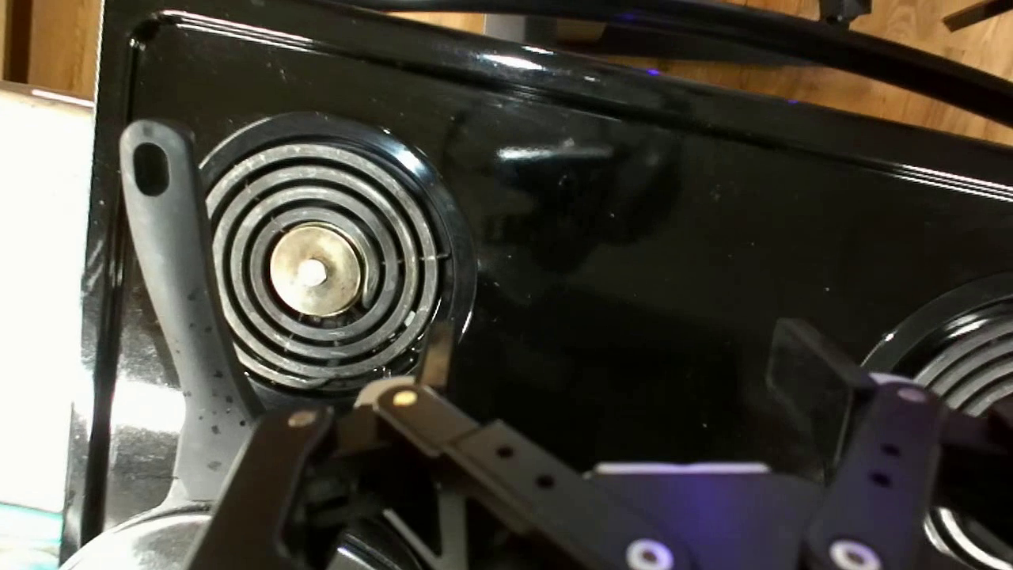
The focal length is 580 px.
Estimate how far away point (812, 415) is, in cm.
14.0
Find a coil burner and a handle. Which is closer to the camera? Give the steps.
Coil burner: at (332, 248), depth ≈ 34.1 cm
Handle: at (163, 196), depth ≈ 24.6 cm
Compare the depths: 24.6 < 34.1
Closer to the camera: handle
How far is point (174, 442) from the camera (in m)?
0.378
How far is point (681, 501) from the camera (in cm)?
9.0
